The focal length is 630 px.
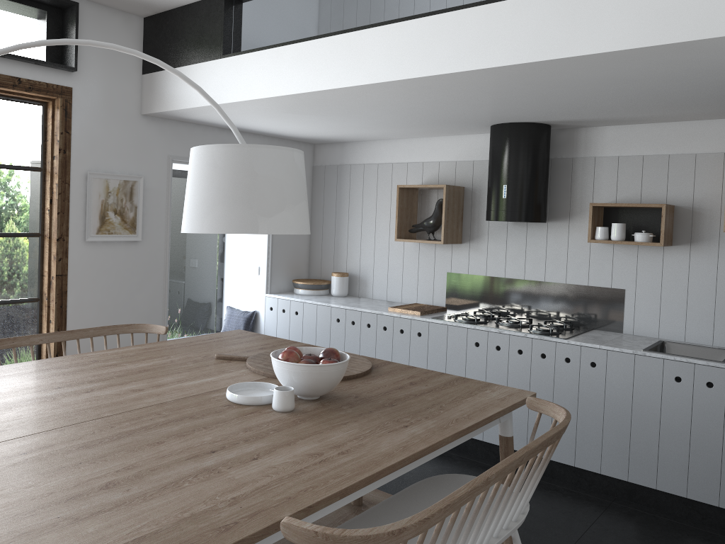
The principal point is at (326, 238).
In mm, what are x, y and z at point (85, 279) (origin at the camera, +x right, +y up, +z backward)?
(-1645, -280, -4272)

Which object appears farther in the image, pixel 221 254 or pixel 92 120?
pixel 221 254

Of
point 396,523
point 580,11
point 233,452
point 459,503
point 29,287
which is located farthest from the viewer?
point 29,287

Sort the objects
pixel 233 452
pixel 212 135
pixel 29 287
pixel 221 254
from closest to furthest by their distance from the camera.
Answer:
1. pixel 233 452
2. pixel 29 287
3. pixel 212 135
4. pixel 221 254

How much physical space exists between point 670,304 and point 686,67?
1.91 metres

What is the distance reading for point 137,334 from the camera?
4.61 m

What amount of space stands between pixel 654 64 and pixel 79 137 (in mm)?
3407

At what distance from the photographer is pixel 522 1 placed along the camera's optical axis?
8.83ft

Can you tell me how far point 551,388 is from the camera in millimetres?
3946

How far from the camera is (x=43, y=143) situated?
4.14 metres

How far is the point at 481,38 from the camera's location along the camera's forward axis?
9.24ft

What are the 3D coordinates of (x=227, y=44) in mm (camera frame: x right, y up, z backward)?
(-632, 1235, -3980)

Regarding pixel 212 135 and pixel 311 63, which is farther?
pixel 212 135

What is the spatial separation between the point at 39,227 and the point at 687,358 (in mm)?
4047

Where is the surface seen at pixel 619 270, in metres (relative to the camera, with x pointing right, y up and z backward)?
(1.98, -0.21, -4.22)

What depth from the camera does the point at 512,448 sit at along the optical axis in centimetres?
262

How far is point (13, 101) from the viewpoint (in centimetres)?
399

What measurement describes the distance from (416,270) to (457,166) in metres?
0.92

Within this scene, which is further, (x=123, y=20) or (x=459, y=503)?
(x=123, y=20)

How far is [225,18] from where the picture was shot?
396 cm

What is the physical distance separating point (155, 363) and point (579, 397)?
255cm

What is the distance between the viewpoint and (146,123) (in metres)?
4.58

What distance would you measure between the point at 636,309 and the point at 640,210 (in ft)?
2.17
